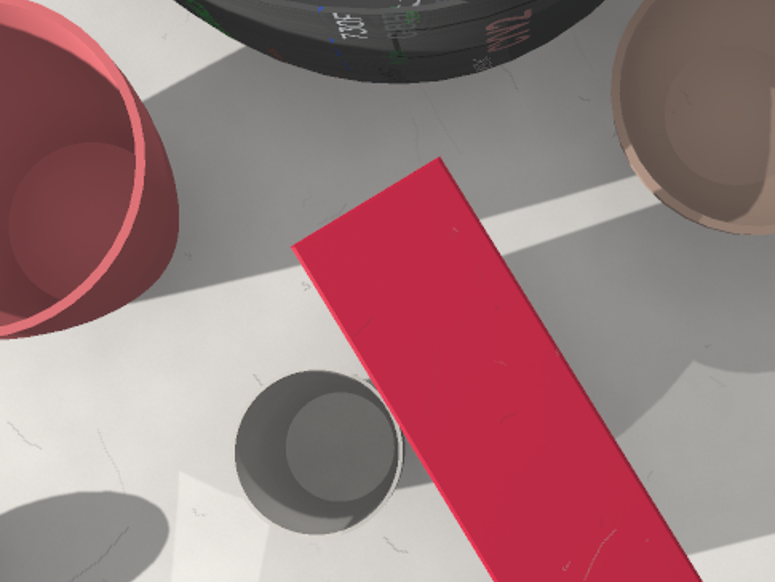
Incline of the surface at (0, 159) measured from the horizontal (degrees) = 77 degrees
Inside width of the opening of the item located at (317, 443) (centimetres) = 5 centimeters
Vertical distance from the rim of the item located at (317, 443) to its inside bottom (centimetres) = 6 centimeters
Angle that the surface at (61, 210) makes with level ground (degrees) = 0 degrees
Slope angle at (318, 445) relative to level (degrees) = 0 degrees
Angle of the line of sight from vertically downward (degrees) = 7 degrees
